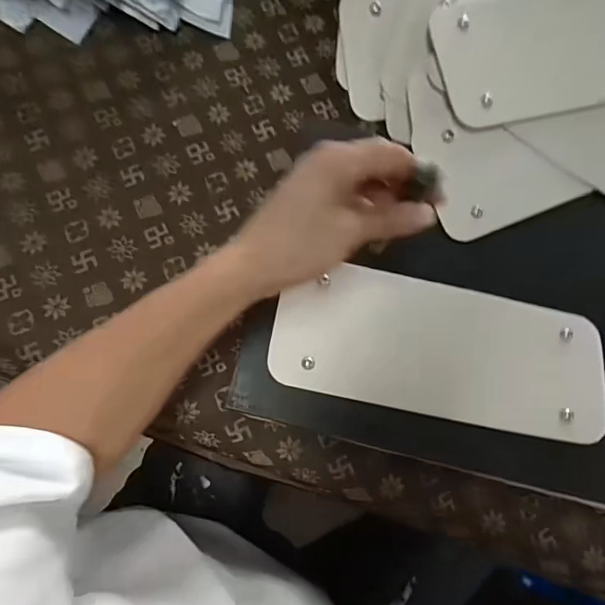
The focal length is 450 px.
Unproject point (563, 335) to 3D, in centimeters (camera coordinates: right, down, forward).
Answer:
(24.2, 3.4, 42.8)

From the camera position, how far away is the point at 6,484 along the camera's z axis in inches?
8.70

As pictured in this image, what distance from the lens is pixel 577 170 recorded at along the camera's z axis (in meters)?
0.478

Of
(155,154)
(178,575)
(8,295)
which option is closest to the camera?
(178,575)

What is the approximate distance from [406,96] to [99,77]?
0.299 metres

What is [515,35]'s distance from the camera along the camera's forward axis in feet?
1.543

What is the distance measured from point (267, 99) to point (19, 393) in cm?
35.7

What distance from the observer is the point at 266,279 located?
30.4 centimetres

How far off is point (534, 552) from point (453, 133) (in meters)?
0.387

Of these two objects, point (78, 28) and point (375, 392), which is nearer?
point (375, 392)

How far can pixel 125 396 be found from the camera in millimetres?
267

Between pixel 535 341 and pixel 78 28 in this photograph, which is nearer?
pixel 535 341

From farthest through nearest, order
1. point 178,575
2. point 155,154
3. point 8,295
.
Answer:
point 155,154 > point 8,295 > point 178,575

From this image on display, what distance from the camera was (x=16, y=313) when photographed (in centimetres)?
38.0

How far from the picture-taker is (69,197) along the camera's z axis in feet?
1.367

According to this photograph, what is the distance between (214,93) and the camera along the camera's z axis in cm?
46.6

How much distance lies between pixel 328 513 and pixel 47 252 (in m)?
0.586

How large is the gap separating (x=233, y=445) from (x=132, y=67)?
14.97 inches

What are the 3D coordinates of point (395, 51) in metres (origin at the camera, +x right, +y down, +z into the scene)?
(0.088, -0.237, 0.466)

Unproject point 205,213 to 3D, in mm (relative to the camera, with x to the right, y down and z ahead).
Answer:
(-92, -80, 429)

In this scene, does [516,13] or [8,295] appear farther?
[516,13]

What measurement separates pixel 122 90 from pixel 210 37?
106mm

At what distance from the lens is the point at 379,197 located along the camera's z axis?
0.343m
